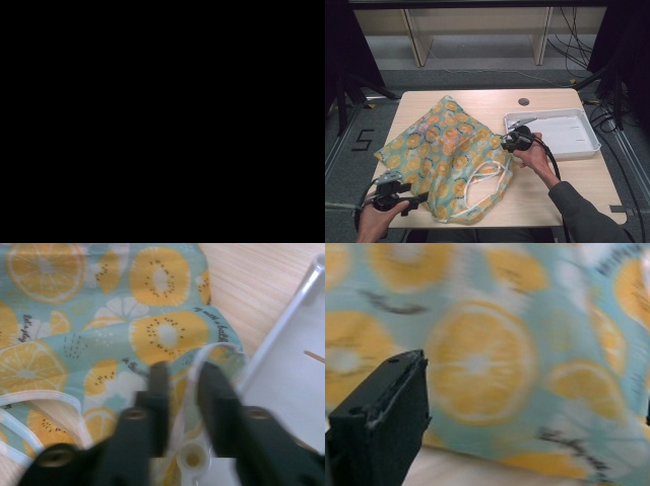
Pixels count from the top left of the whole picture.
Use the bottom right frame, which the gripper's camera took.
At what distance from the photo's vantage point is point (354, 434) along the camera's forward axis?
0.068 m

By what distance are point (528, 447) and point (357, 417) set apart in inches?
4.40

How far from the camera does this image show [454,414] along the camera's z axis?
0.163m

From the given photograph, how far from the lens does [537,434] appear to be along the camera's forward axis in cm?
16.5

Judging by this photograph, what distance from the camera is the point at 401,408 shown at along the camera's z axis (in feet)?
0.264

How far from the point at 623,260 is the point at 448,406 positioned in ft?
0.506

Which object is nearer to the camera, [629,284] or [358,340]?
[358,340]

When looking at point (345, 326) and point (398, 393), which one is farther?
point (345, 326)

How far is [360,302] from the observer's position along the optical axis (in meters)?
0.174

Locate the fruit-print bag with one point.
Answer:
[483, 315]

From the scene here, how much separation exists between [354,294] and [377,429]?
0.409ft

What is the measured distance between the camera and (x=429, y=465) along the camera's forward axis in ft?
0.508

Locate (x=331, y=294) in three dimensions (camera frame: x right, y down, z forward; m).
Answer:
(-0.080, -0.036, 0.173)

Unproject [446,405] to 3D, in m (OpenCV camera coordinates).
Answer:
(-0.020, 0.020, 0.164)

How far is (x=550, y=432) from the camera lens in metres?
0.166

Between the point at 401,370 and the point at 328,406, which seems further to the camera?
the point at 328,406

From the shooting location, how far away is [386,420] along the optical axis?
0.073 metres

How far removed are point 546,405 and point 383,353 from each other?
0.284 ft
